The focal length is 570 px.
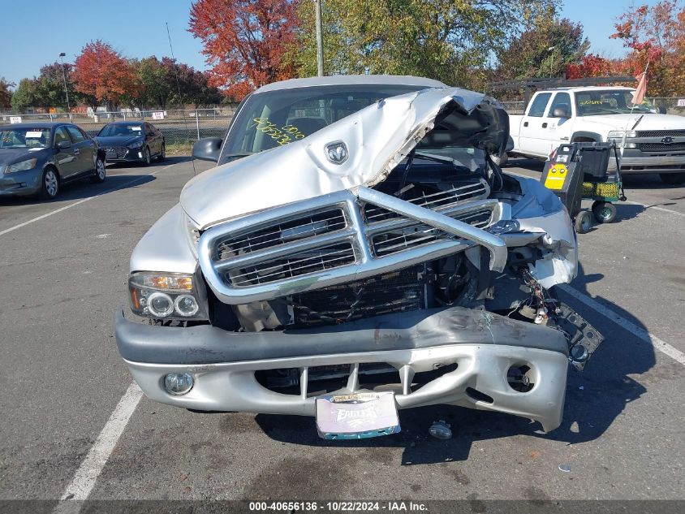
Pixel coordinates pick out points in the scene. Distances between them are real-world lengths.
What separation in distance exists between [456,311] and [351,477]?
3.19 ft

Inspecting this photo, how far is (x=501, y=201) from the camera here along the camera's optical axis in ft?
10.3

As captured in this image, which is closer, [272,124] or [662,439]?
[662,439]

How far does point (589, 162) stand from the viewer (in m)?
8.04

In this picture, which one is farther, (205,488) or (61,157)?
(61,157)

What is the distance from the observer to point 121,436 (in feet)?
10.5

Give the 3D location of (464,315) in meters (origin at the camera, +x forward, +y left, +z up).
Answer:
(2.64, -0.57, -0.27)

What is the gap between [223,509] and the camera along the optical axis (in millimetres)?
2587

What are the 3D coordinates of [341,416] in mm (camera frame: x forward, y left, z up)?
(2557, 5, -717)

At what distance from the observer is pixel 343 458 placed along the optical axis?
117 inches

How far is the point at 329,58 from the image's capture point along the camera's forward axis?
17453 mm

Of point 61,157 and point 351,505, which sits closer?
point 351,505

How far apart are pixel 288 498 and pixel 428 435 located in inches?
35.1

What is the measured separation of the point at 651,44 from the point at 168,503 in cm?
2895

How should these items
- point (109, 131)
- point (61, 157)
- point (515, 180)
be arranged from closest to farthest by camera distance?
point (515, 180) < point (61, 157) < point (109, 131)

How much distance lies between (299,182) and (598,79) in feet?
40.7

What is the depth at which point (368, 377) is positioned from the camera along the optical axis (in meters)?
2.76

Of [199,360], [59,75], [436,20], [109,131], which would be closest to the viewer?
[199,360]

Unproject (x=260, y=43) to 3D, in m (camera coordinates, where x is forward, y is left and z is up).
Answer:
(29.37, 4.26, 11.05)

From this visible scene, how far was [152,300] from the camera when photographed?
2.66 meters

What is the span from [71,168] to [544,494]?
1256 cm

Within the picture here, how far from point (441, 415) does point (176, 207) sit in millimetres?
2053

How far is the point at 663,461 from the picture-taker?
2859 millimetres
